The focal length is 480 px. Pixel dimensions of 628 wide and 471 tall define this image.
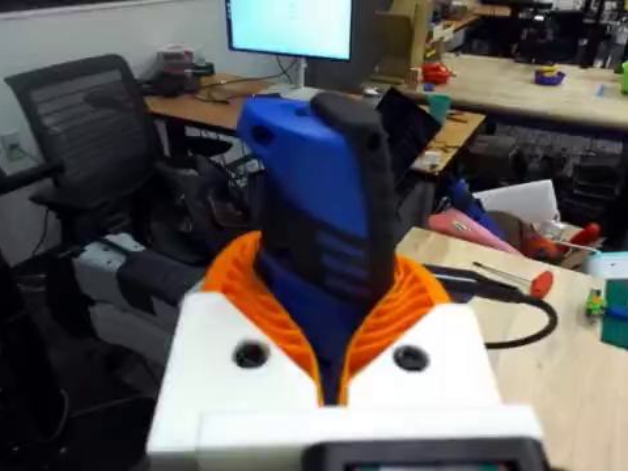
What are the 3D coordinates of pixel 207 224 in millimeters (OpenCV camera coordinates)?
(-337, -35, 1514)

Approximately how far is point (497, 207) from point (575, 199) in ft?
5.334

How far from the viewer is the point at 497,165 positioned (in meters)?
2.541

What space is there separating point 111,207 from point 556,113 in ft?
5.469

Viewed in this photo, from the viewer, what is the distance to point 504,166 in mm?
2529

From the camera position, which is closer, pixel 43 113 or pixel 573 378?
pixel 573 378

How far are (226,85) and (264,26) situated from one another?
0.350 m

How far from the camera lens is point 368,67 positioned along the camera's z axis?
219.7 centimetres

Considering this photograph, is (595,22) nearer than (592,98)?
No

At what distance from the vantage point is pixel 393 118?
1002 mm

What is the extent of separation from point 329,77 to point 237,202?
0.827m

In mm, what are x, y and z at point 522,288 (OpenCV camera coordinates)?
(330, 84, 757)

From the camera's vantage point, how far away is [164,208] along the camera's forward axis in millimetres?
1567

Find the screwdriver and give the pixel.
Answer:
[323,196]

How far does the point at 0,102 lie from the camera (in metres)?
1.881

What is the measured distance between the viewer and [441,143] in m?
1.556

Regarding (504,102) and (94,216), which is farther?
(504,102)

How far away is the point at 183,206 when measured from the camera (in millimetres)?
1515
